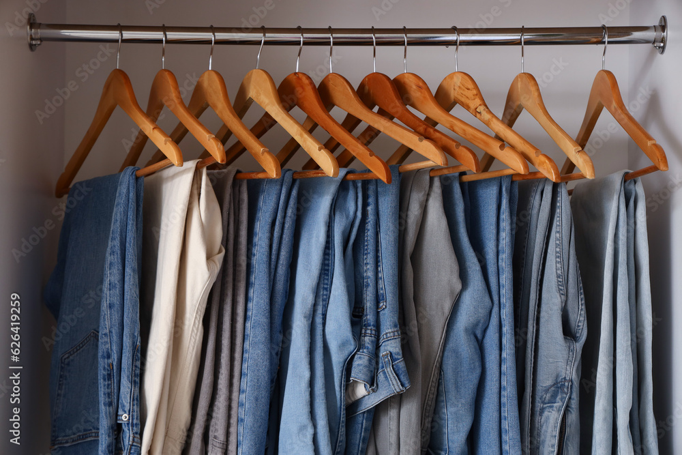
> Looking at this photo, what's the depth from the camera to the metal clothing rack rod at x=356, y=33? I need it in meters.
1.068 m from the camera.
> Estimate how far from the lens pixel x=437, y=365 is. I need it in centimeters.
Maybe 99.7 cm.
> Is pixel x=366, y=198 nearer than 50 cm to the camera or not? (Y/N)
N.
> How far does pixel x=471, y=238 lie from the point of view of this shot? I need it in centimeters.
Approximately 105.8 cm.
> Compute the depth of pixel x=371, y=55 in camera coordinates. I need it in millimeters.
Close to 1297 mm.
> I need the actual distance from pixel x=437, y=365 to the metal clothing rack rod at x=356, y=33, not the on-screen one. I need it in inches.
That's roughly 19.7 in.
